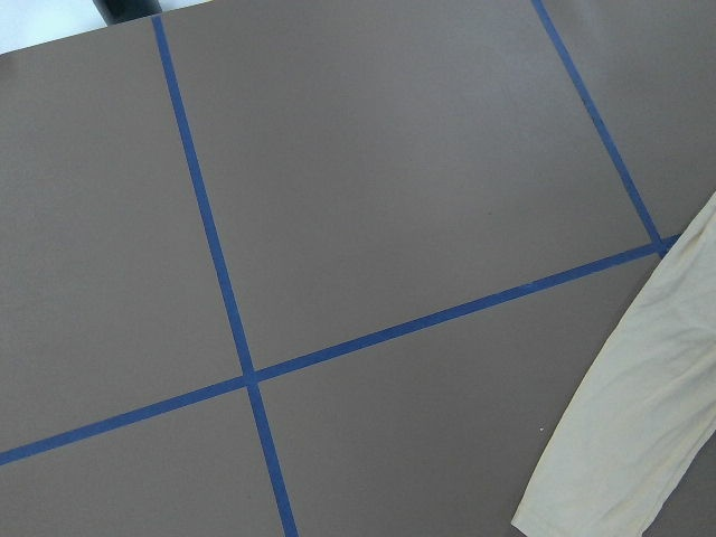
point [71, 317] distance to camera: 0.464 m.
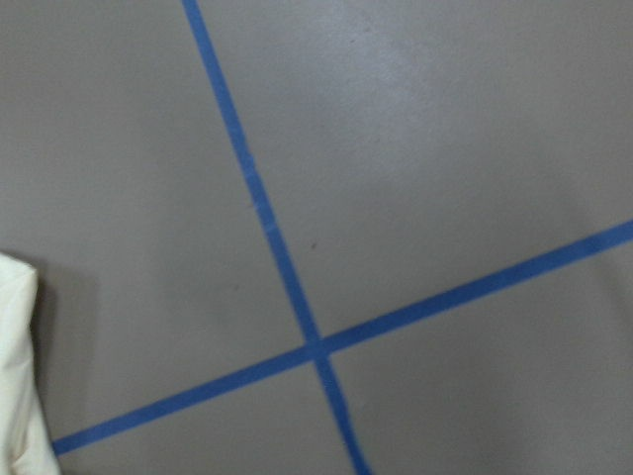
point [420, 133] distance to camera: 0.268 m.
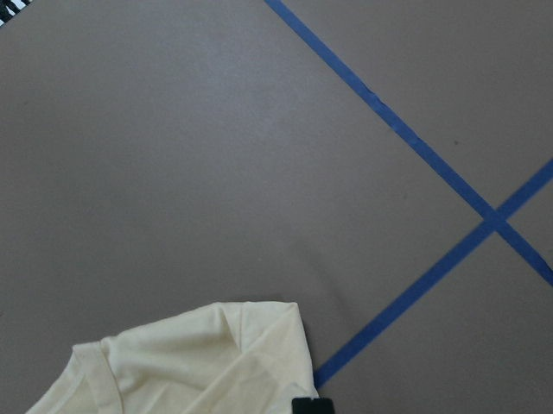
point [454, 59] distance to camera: 0.305 m.
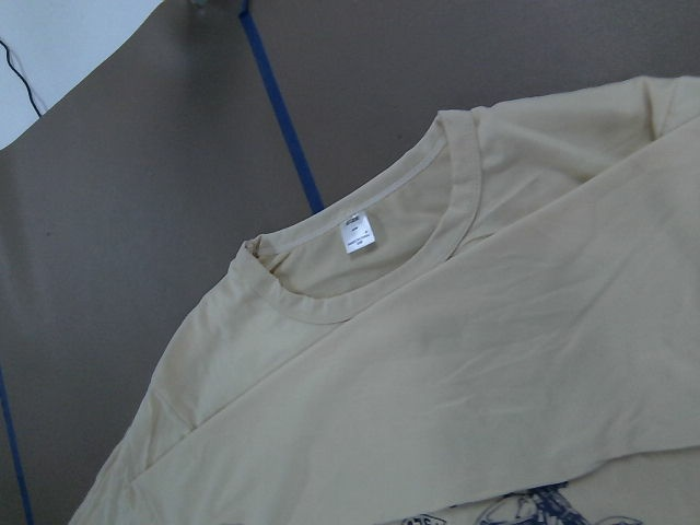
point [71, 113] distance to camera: 0.488 m.
